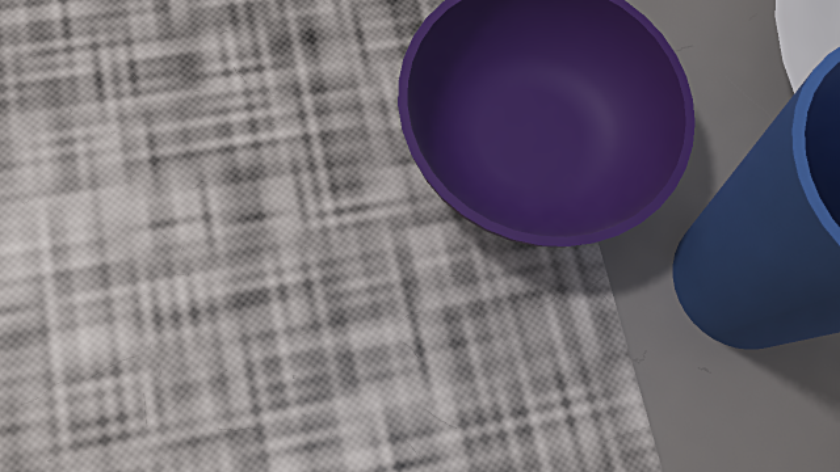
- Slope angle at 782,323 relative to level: 84°
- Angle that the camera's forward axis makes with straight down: 19°
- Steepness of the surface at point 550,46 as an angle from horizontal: 44°
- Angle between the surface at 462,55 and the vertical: 43°
